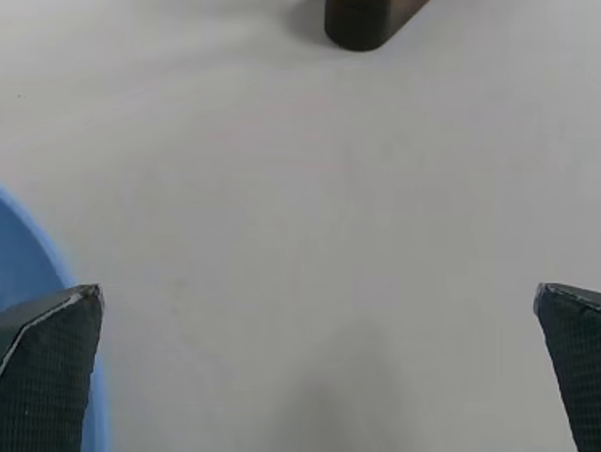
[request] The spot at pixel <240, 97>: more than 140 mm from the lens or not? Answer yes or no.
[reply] yes
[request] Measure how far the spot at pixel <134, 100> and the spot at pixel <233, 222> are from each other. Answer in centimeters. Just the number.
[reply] 5.8
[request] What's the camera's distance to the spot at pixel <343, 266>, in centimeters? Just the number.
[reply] 15.8
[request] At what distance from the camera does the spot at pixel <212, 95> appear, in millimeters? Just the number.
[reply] 197
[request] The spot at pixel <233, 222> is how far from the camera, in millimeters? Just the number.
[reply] 166
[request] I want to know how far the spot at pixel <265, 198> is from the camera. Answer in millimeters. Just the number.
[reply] 172
